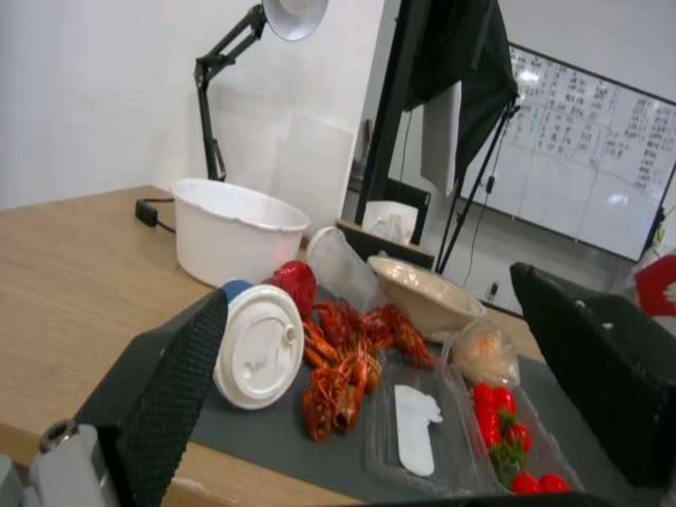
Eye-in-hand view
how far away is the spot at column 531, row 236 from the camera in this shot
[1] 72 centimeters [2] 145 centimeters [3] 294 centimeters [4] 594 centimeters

3

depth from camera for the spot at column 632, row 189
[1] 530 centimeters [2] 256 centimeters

2

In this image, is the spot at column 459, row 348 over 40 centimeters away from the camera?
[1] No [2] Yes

2

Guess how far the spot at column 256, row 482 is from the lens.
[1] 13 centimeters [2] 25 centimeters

2

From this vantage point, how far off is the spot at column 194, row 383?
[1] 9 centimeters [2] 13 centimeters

1

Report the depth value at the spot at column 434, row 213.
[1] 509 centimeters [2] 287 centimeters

2

